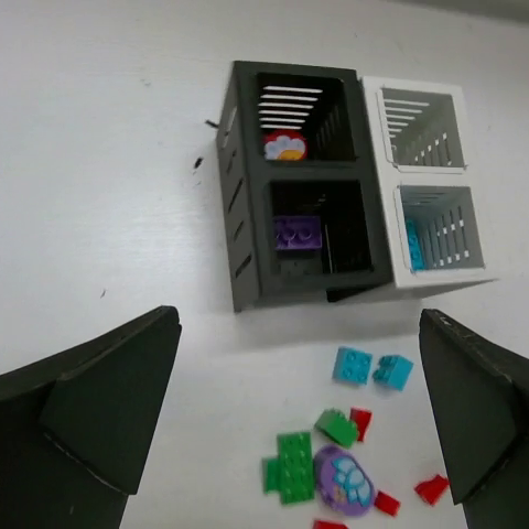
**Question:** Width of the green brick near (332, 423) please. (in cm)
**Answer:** 2.4 centimeters.

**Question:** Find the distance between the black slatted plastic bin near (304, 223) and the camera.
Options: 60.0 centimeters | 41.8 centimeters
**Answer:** 41.8 centimeters

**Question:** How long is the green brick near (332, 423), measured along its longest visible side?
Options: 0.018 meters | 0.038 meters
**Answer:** 0.038 meters

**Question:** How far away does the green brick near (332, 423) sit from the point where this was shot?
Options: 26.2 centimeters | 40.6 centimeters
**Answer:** 40.6 centimeters

